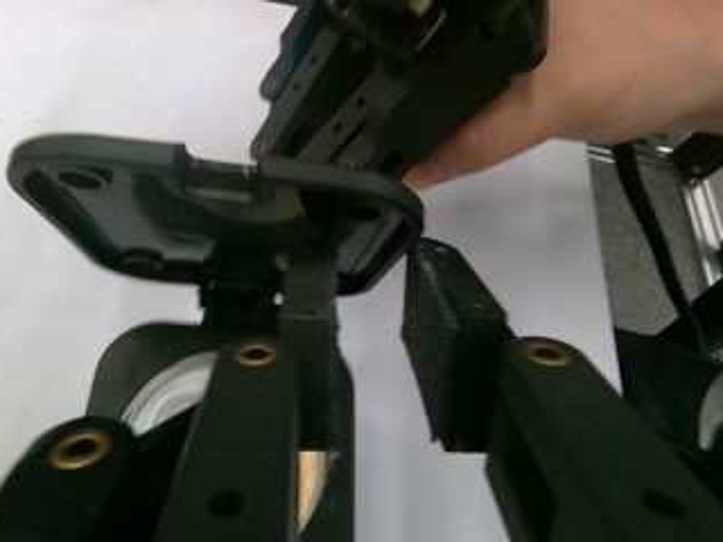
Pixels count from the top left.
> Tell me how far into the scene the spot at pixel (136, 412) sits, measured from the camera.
approximately 11.0 centimeters
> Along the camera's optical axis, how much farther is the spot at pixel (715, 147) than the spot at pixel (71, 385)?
approximately 105.9 centimeters
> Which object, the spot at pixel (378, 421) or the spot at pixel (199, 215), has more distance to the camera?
the spot at pixel (378, 421)
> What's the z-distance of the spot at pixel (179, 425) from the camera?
approximately 6.8 centimeters
